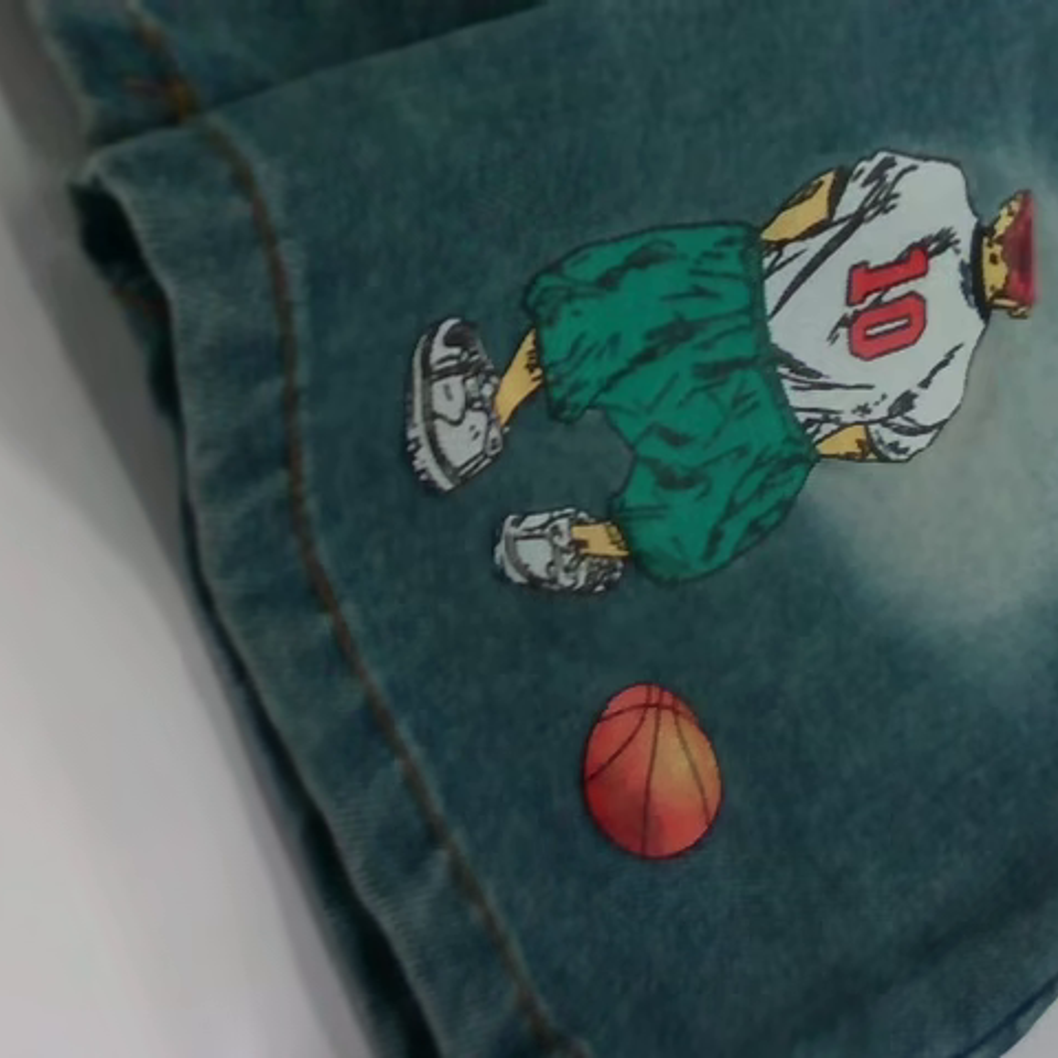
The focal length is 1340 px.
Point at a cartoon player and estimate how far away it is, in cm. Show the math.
Pixel: (741, 351)
Edges: (668, 228), (804, 486)
Span in the image = sqrt((804 - 668)**2 + (486 - 228)**2) = 292 px
Actual span ~ 5.4 cm
Depth = focal length * actual span / span in the image = 1340 * 5.4 / 292 = 24.8 cm
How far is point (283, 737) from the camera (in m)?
0.18
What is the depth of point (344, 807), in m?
0.19
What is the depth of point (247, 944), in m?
0.18
